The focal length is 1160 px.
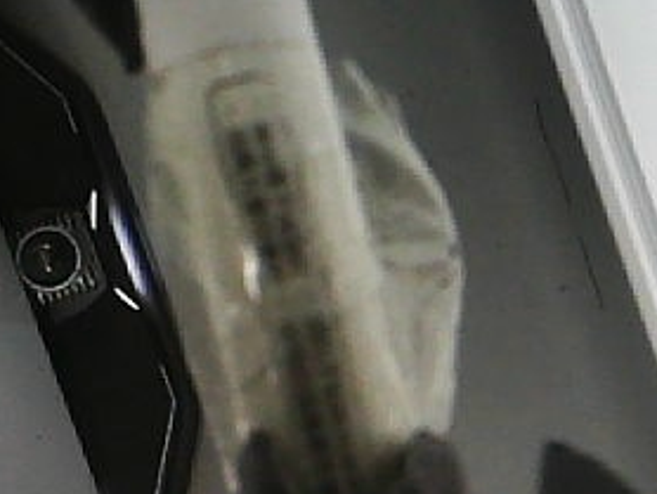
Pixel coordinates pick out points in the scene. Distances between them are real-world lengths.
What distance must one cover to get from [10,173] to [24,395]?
0.665ft

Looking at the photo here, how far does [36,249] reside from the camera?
86.7cm

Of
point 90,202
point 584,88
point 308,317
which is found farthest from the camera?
point 90,202

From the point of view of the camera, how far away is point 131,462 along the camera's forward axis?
91.8 cm

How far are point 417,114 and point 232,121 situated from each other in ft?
3.279

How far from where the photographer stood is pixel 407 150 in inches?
4.36

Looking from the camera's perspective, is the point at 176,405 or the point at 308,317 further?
the point at 176,405

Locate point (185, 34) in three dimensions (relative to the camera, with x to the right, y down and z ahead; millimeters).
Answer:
(-12, -18, 96)

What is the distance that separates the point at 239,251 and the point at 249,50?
0.65 inches

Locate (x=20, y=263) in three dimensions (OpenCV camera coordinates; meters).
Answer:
(-0.231, 0.012, 0.859)

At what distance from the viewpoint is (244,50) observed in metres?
0.095

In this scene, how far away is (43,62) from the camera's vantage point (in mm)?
1009

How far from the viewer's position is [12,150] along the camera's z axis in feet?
3.004

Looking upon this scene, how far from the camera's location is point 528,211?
1083 mm

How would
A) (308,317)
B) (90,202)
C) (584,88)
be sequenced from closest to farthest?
(308,317), (584,88), (90,202)

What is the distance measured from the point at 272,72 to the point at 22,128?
874 mm

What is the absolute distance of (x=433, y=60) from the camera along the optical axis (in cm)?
108.9

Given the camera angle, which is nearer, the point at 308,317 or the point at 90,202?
the point at 308,317

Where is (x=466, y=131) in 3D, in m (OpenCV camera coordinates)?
(0.126, -0.106, 1.086)

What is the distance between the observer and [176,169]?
0.098 m

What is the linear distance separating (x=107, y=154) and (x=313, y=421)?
961mm

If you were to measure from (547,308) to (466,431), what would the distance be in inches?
5.24
